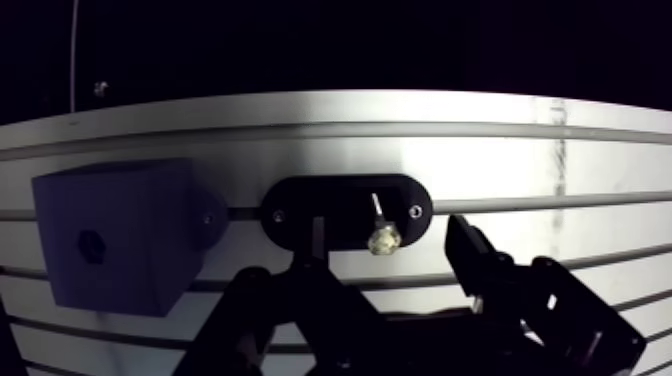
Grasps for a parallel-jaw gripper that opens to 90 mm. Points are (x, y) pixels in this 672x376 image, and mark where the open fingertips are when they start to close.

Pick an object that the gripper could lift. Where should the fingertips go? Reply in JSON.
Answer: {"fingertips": [[351, 170], [367, 275]]}

